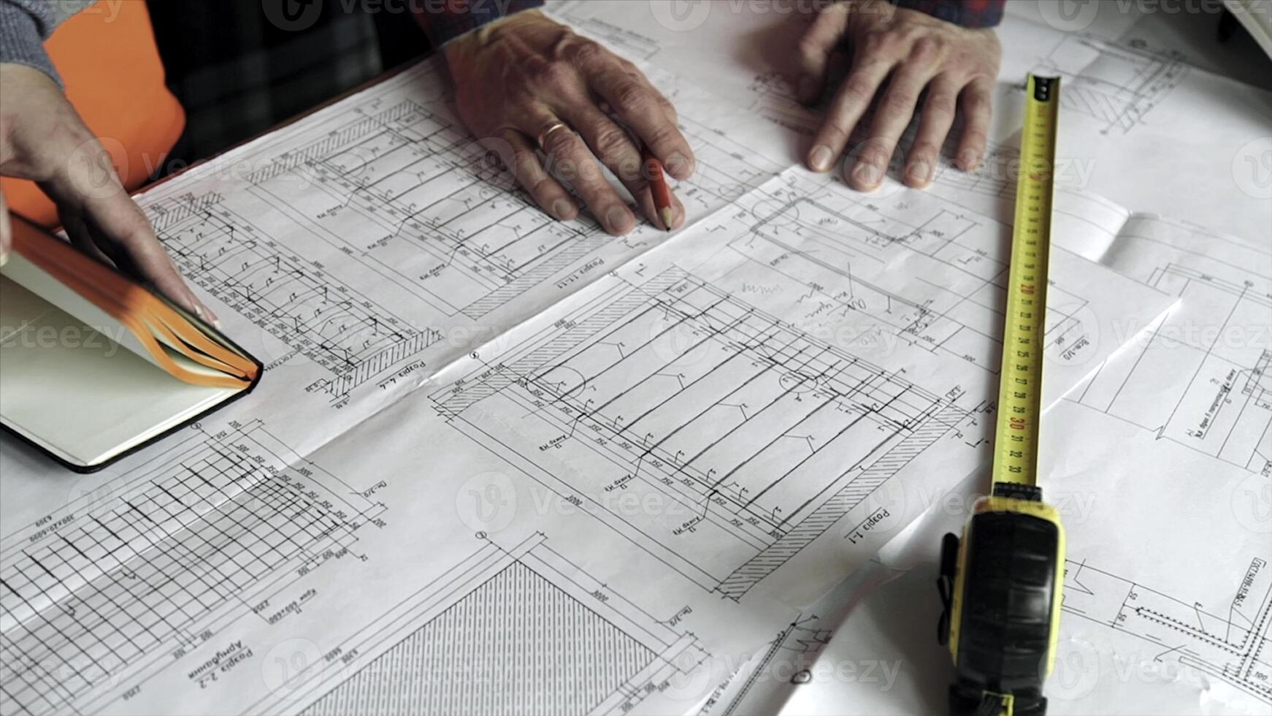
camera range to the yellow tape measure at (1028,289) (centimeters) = 81.5
